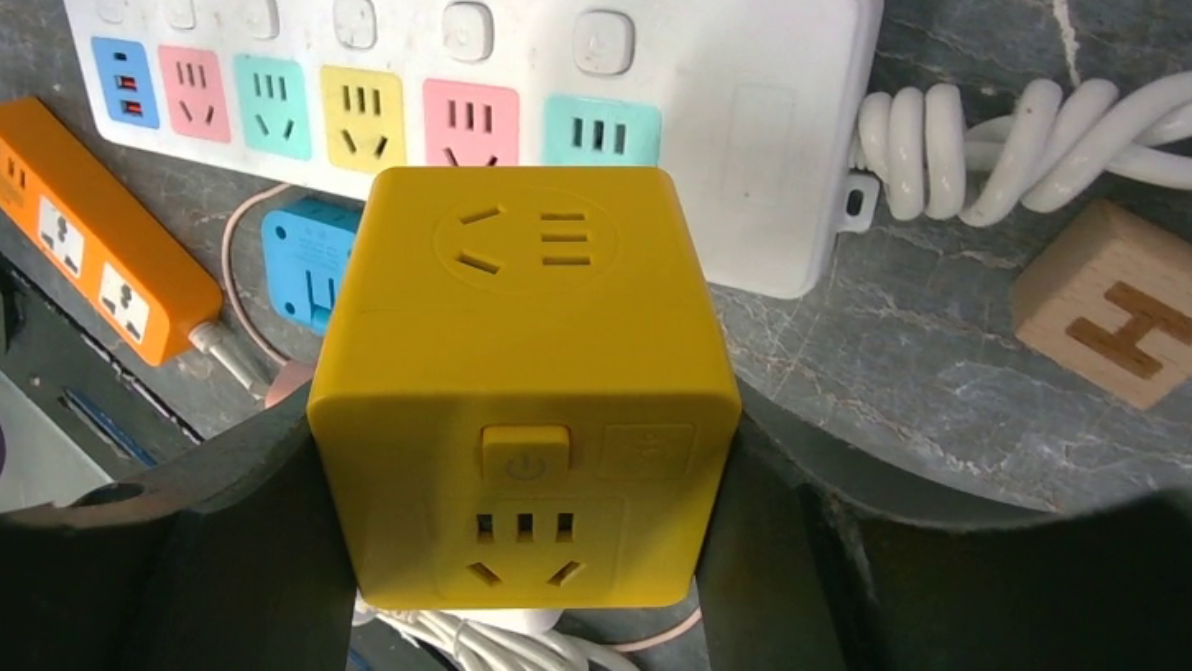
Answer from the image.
If the picture were mirrored top-to-bottom, would the orange power strip seen at x=140, y=277 then sit nearer the top edge than the white power strip seen at x=309, y=69?
Options: no | yes
Answer: yes
To get rid of the orange power strip seen at x=140, y=277 with a single half-width crop, which side should I cut away, right or left?
Options: right | left
Answer: left
Asked which side of the yellow cube adapter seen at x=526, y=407 the white power strip seen at x=309, y=69 is on, which answer would be a lie, right or left?
Options: left | right
Answer: right
Someone told to hand over the right one of the orange power strip seen at x=140, y=277 and the yellow cube adapter, as seen in this photo, gives the orange power strip seen at x=140, y=277. Was that wrong?
Options: no | yes
Answer: yes
If an ultrasonic sensor beside the lens pinged both, which echo would return last: the white power strip seen at x=309, y=69 or the yellow cube adapter?
Options: the white power strip | the yellow cube adapter
Answer: the white power strip
Moving sideways, through which edge could the white power strip seen at x=309, y=69 leave the frame only after the longer trip: right or left?
Options: left | right
Answer: right
